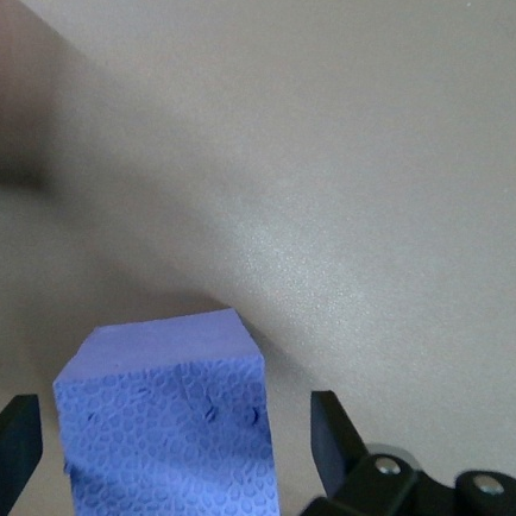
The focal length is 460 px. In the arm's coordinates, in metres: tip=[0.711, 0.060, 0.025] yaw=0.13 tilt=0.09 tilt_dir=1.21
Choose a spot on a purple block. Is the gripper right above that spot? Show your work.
Purple block: pixel (161, 400)
Going straight down, the gripper lands at: (176, 399)
Offset right in the picture ≈ -0.003 m
Offset up in the picture ≈ 0.014 m
Picture right, in the arm's axes = (cos(yaw), sin(yaw)) = (cos(0.13), sin(0.13)) = (0.992, 0.130)
Picture up, in the arm's axes = (-sin(yaw), cos(yaw)) = (-0.130, 0.992)
Move = offset right × picture right + offset up × picture up = -0.003 × (0.992, 0.130) + 0.014 × (-0.130, 0.992) = (-0.005, 0.013) m
Target = tip + move = (0.711, 0.060) + (-0.005, 0.013) = (0.706, 0.073) m
Length of the move = √((-0.005)² + 0.013²) = 0.014 m
Lined up (within 0.02 m)? 0.014 < 0.02, so yes
